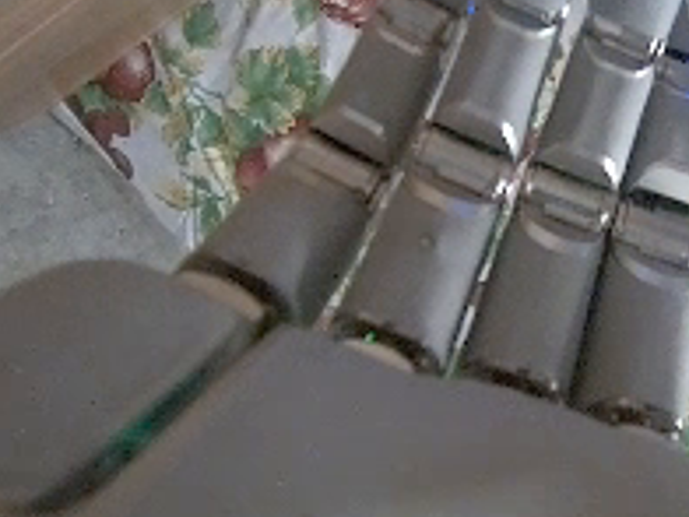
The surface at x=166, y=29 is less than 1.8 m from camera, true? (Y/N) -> Y
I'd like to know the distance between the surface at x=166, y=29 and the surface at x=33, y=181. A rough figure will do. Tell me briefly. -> The distance is about 0.16 m.
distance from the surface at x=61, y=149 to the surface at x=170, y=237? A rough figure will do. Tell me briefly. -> About 0.11 m.
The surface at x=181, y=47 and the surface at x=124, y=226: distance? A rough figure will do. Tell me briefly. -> About 0.17 m.
